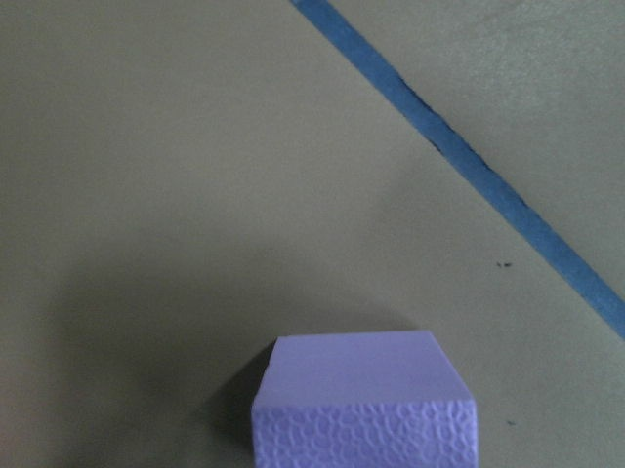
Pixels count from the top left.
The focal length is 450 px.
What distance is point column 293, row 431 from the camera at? I'd say 123 millimeters.
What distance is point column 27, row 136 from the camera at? I'd say 182 millimeters.
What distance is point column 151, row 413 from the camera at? I'd say 190 millimeters.
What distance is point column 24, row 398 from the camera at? I'd say 192 millimeters.
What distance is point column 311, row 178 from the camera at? I'd say 178 millimeters.
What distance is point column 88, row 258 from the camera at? I'd say 185 millimeters.
